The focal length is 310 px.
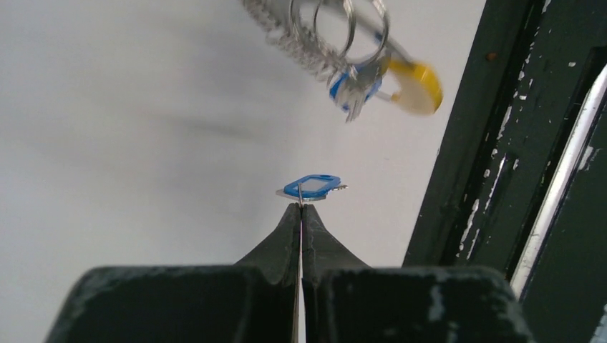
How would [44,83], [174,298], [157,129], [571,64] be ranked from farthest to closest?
1. [44,83]
2. [157,129]
3. [571,64]
4. [174,298]

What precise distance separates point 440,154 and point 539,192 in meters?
0.082

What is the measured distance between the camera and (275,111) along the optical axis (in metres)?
0.294

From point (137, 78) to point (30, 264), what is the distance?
0.299 m

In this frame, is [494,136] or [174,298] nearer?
[174,298]

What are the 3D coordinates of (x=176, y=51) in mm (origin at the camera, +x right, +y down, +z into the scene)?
(-131, -124, 311)

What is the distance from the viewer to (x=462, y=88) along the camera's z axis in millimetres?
257

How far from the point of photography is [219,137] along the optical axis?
0.312 metres

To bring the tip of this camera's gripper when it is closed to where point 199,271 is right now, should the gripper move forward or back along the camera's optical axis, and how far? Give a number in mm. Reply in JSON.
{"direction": "back", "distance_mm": 116}

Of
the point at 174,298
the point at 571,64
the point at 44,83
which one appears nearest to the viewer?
the point at 174,298

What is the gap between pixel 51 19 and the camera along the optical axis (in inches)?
13.47

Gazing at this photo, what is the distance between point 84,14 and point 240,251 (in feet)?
1.009

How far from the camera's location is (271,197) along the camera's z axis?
308 mm

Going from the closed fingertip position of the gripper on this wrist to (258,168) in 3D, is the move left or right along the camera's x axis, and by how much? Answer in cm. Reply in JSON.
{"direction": "left", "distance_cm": 4.5}

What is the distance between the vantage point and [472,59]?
0.252 m

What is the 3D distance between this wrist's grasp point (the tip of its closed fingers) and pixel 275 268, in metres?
0.076

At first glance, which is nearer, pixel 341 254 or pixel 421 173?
pixel 341 254

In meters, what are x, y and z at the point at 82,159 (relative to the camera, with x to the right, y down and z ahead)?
(-0.262, -0.017, 0.359)

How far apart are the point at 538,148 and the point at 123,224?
42.2cm

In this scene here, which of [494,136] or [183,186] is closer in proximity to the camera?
[494,136]

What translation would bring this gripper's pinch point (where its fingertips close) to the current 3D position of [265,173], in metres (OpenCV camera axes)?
(-0.038, -0.018, 0.156)

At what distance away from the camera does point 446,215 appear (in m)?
0.276

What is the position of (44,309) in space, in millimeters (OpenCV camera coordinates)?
(-351, 182, 410)

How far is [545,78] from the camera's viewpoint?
0.237 metres

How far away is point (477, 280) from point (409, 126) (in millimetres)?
252

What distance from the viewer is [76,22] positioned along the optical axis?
0.335 m

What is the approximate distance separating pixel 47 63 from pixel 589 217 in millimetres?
557
